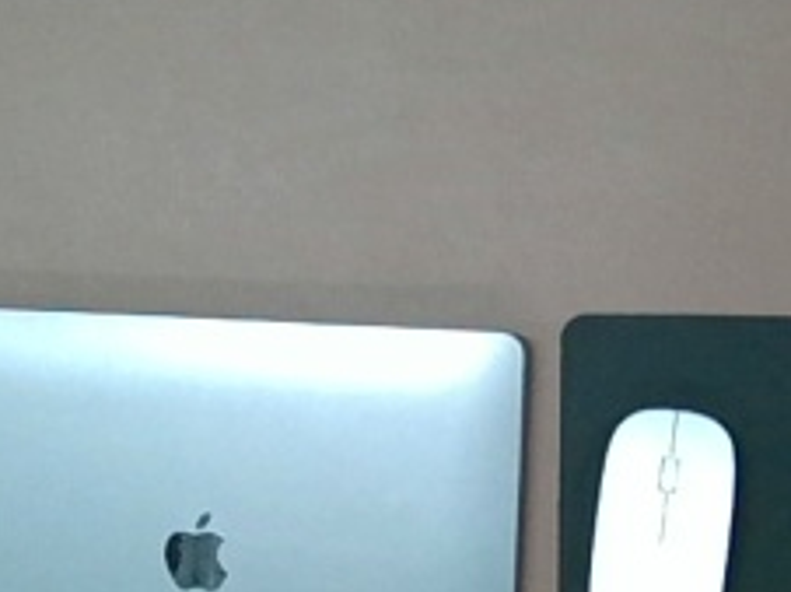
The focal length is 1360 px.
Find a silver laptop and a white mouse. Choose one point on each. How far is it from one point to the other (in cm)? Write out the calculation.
Silver laptop: at (222, 541), depth ≈ 63.5 cm
White mouse: at (673, 471), depth ≈ 59.7 cm
Difference across the image ≈ 21.0 cm
Depth difference = 63.5 - 59.7 = 3.8 cm
Distance = √(difference across the image² + depth difference²) = √(21.0² + 3.8²) = 21.3 cm
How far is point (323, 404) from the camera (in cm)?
61.8
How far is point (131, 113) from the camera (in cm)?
62.1
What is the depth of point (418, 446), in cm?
61.4
